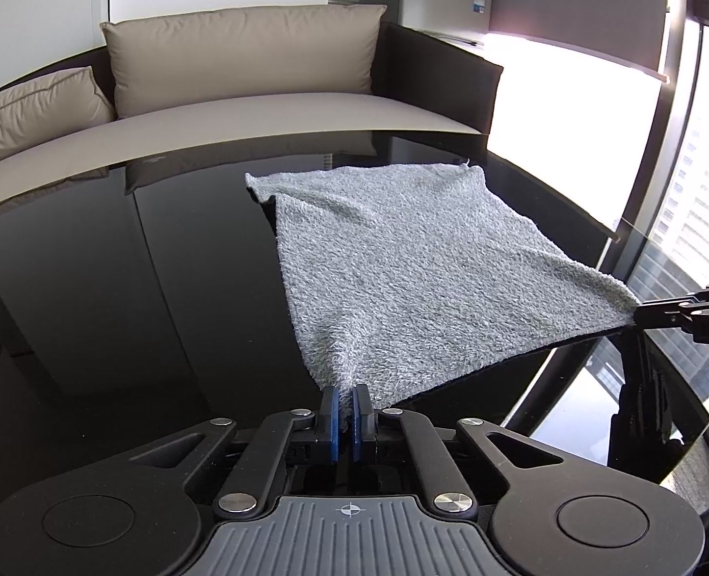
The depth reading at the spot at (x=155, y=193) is 14.5 inches.
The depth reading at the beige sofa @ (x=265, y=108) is 34.9 inches.
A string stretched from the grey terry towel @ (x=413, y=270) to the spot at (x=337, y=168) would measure 7.9 inches.
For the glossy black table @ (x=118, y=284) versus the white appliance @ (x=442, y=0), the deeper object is the white appliance.
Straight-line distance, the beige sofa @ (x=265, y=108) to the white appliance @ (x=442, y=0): 40.4 inches.
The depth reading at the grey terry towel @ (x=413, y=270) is 9.8 inches.
